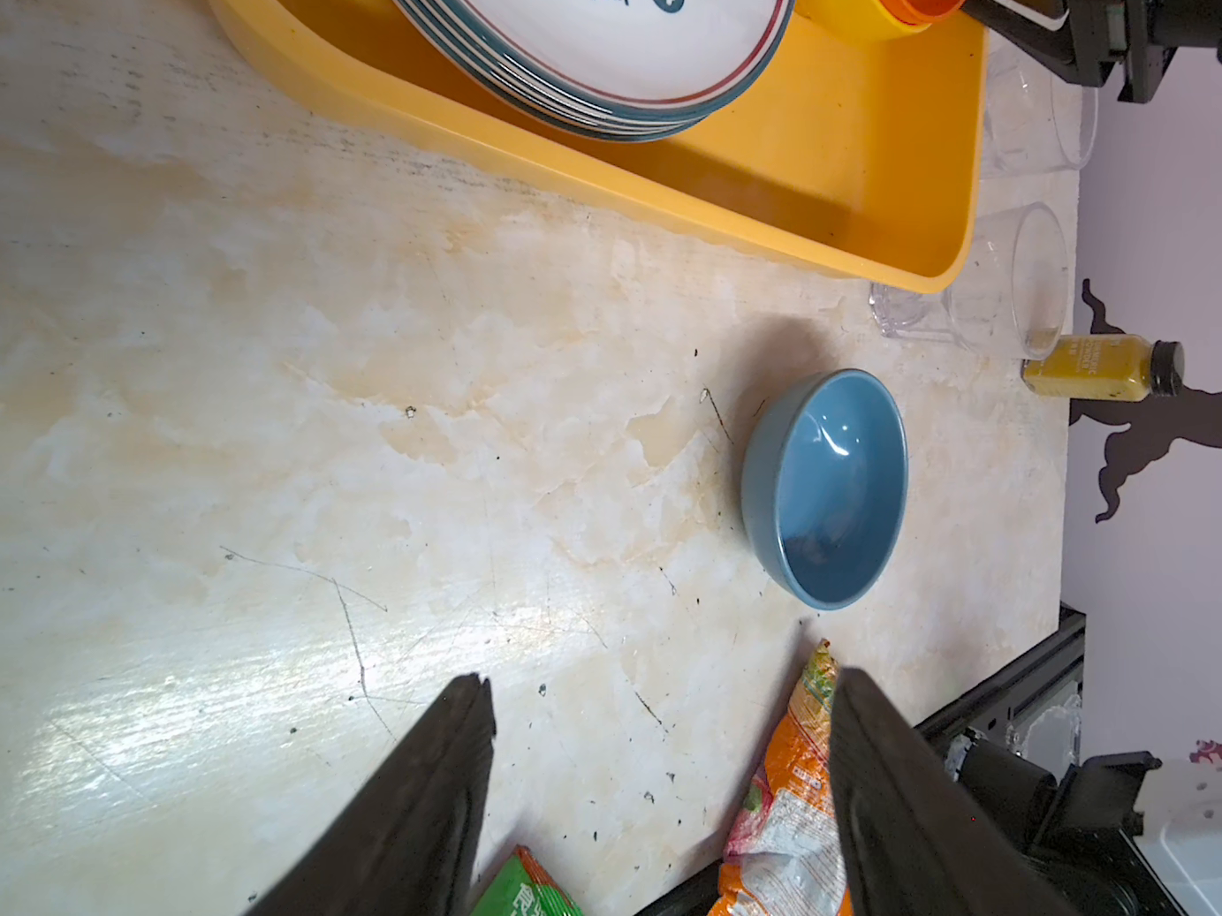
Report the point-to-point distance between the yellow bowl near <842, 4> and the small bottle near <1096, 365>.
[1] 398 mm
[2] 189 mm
1
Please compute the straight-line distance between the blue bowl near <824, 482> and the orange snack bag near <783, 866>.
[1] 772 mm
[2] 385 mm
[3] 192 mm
3
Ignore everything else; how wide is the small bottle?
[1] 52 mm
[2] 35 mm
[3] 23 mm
1
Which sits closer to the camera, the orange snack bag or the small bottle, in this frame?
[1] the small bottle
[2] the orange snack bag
2
